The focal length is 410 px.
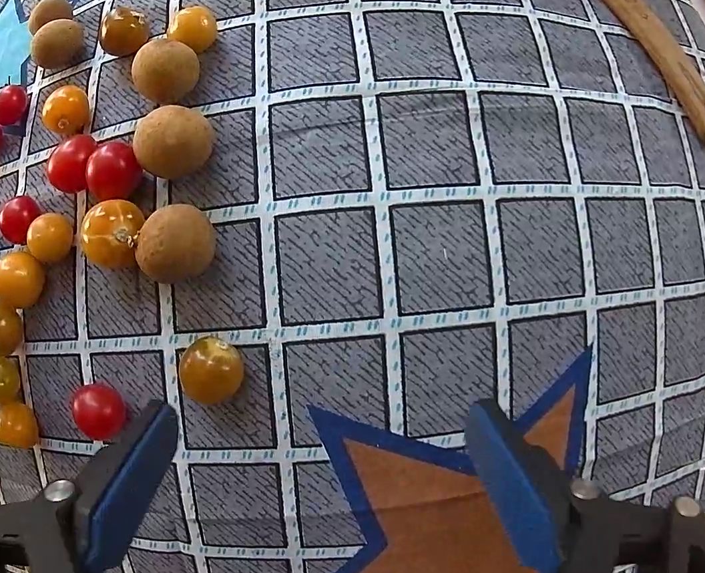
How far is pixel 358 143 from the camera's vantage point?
0.466 feet

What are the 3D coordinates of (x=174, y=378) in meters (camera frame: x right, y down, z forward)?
(-0.064, 0.033, 0.137)

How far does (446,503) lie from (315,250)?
0.343ft

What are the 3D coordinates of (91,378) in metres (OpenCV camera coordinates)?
(-0.103, 0.036, 0.137)

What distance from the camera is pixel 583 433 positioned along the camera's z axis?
13.8cm

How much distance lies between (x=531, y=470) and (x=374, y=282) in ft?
0.268

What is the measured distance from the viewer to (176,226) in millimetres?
117

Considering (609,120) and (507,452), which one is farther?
(609,120)

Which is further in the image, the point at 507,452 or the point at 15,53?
the point at 15,53

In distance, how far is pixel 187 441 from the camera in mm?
135

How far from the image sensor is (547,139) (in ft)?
0.471

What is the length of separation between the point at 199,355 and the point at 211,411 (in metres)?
0.028

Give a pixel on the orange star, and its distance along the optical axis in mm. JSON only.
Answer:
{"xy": [436, 535], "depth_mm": 135}

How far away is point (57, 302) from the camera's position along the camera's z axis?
0.138m

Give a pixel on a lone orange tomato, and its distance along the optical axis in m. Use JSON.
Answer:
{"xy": [211, 379], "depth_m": 0.123}

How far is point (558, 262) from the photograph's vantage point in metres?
0.141

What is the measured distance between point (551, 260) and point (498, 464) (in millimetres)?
85

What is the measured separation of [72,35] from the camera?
129 millimetres
